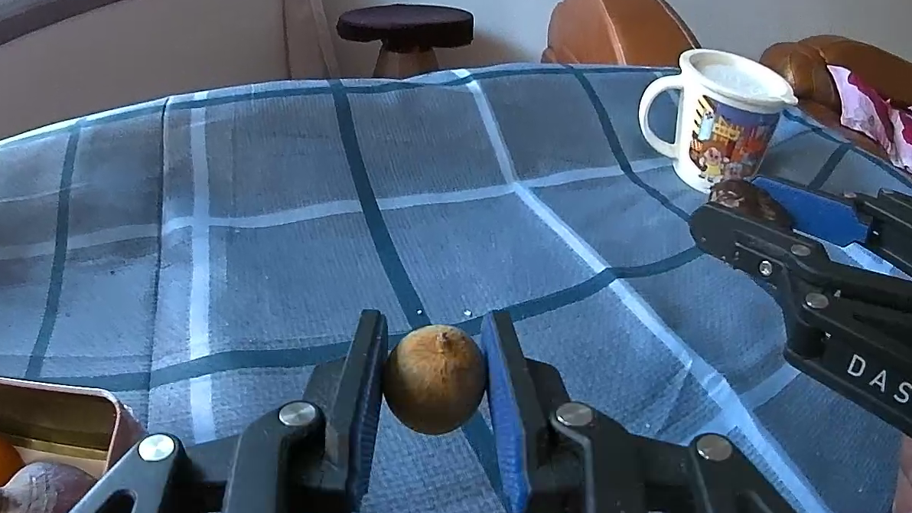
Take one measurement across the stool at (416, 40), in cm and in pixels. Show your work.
Actual size ~ 53.2 cm
Endpoints: (350, 40), (471, 40)
Size in pixels = 471 - 350 = 121 px
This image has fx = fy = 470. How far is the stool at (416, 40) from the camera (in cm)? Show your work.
Distance from the camera = focal length * actual size / size in pixels = 470 * 53.2 / 121 = 206.6 cm
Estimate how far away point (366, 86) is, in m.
0.344
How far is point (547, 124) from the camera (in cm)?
35.3
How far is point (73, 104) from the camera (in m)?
1.024
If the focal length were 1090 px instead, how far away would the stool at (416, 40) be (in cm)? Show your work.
Distance from the camera = focal length * actual size / size in pixels = 1090 * 53.2 / 121 = 479.2 cm
